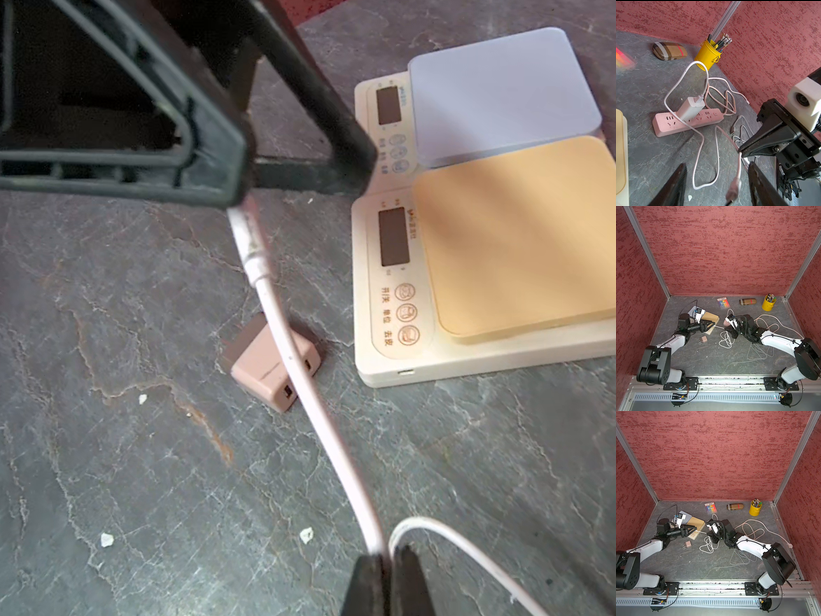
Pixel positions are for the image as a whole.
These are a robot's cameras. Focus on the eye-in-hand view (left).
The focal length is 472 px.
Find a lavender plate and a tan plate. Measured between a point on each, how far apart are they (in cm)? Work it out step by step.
Lavender plate: pixel (505, 89), depth ~ 34.9 cm
Tan plate: pixel (533, 243), depth ~ 27.1 cm
Gap across the image ~ 11.8 cm
Depth gap = 34.9 - 27.1 = 7.8 cm
Distance = sqrt(gap across the image**2 + depth gap**2) = sqrt(11.8**2 + 7.8**2) = 14.1 cm
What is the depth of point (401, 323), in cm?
27.6
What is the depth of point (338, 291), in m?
0.32
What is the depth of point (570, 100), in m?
0.33
